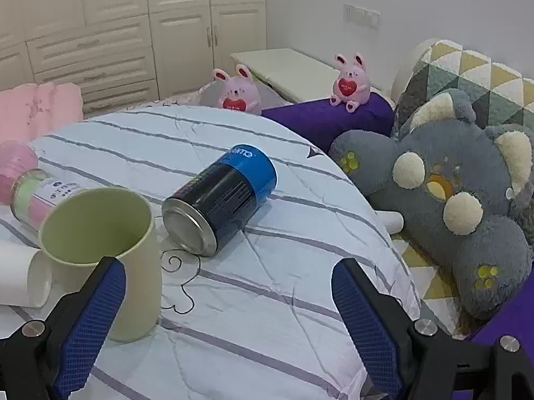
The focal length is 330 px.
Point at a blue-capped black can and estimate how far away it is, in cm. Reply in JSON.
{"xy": [219, 200], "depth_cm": 28.2}
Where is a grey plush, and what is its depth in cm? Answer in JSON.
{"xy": [456, 150], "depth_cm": 60.7}
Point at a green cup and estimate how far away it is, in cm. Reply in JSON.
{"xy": [98, 222], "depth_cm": 23.2}
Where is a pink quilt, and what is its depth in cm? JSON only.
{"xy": [26, 107], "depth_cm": 115.3}
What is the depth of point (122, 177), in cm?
40.9
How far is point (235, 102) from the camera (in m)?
0.768
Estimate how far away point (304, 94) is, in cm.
124.3
